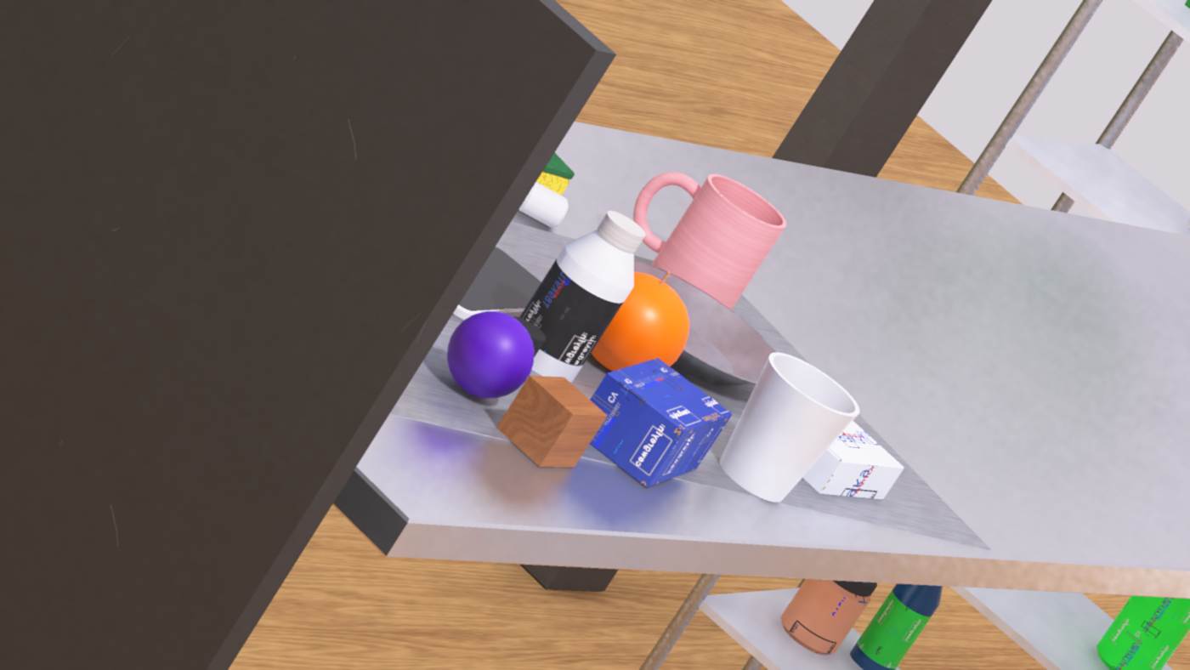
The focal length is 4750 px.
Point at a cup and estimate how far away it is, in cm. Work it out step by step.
Pixel: (785, 427)
Edges: (747, 403), (819, 457)
Apparent span = √((819 − 747)² + (457 − 403)²) = 90 px
True span ≈ 6.0 cm
Distance from the camera = focal length × true span ÷ apparent span = 4750 × 6.0 ÷ 90 = 316.7 cm
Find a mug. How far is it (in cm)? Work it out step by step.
Pixel: (713, 234)
Edges: (640, 192), (762, 261)
Apparent span = √((762 − 640)² + (261 − 192)²) = 140 px
True span ≈ 10.7 cm
Distance from the camera = focal length × true span ÷ apparent span = 4750 × 10.7 ÷ 140 = 363.0 cm
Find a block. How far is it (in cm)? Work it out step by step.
Pixel: (552, 421)
Edges: (515, 398), (587, 445)
Apparent span = √((587 − 515)² + (445 − 398)²) = 86 px
True span ≈ 5.6 cm
Distance from the camera = focal length × true span ÷ apparent span = 4750 × 5.6 ÷ 86 = 309.3 cm
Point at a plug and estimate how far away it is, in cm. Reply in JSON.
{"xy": [545, 206], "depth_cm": 348.3}
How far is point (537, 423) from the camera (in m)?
3.04
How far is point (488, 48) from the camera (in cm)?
268.1
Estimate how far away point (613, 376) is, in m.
3.12
